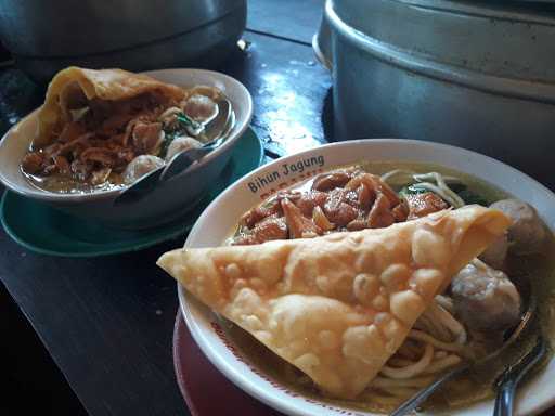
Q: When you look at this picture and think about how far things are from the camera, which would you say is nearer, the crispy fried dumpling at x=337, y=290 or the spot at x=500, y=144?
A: The crispy fried dumpling at x=337, y=290
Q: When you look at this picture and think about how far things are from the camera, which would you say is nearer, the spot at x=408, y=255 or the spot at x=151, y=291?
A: The spot at x=408, y=255
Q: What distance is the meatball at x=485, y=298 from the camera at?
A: 31.9 cm
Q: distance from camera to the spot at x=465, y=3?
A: 35.0 cm
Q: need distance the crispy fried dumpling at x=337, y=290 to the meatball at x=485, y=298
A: 6.1 cm
